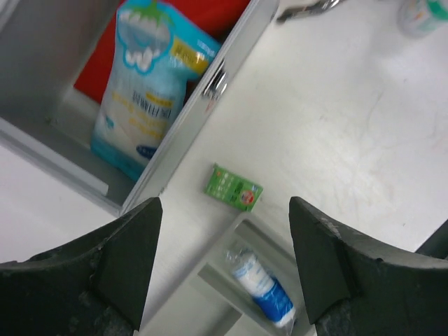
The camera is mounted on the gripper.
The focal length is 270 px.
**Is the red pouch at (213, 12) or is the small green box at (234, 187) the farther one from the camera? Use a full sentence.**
Out of the red pouch at (213, 12) and the small green box at (234, 187), the one further from the camera is the small green box.

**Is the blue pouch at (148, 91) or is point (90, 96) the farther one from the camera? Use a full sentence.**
Out of the blue pouch at (148, 91) and point (90, 96), the one further from the camera is point (90, 96).

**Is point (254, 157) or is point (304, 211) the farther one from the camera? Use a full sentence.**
Out of point (254, 157) and point (304, 211), the one further from the camera is point (254, 157).

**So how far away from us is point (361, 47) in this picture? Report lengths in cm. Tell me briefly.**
Point (361, 47) lies at roughly 31.1 cm from the camera.

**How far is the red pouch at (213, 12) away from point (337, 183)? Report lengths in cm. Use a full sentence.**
A straight line from the red pouch at (213, 12) to point (337, 183) would be 22.4 cm long.

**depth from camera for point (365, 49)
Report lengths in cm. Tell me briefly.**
Along the camera's viewing axis, point (365, 49) is 31.1 cm out.

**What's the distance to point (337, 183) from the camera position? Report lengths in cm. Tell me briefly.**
The distance from the camera to point (337, 183) is 31.6 cm.

